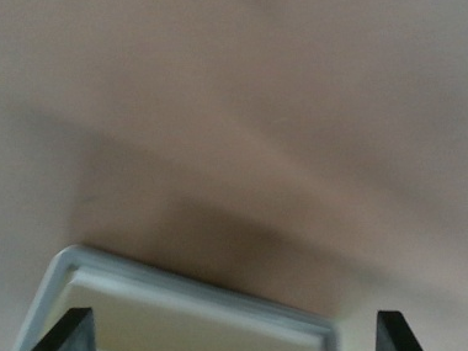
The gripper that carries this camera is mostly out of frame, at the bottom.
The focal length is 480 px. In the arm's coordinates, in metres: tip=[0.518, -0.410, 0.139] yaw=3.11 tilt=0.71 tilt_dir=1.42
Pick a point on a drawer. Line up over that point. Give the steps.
Drawer: at (189, 285)
Going straight down, the gripper lands at: (271, 82)
Error right in the picture ~ -0.079 m
Error up in the picture ~ -0.244 m
Picture right, in the arm's axes = (cos(yaw), sin(yaw)) = (cos(3.11), sin(3.11)) = (-1.000, 0.032)
Picture up, in the arm's axes = (-sin(yaw), cos(yaw)) = (-0.032, -1.000)
Move = error right * picture right + error up * picture up = -0.079 * (-1.000, 0.032) + (-0.244) * (-0.032, -1.000) = (0.087, 0.241) m
New position = tip + move = (0.518, -0.410) + (0.087, 0.241) = (0.605, -0.169) m
Distance to move = sqrt(0.087**2 + 0.241**2) = 0.256 m
Already lined up (within 0.02 m)? 0.256 >= 0.02, so no
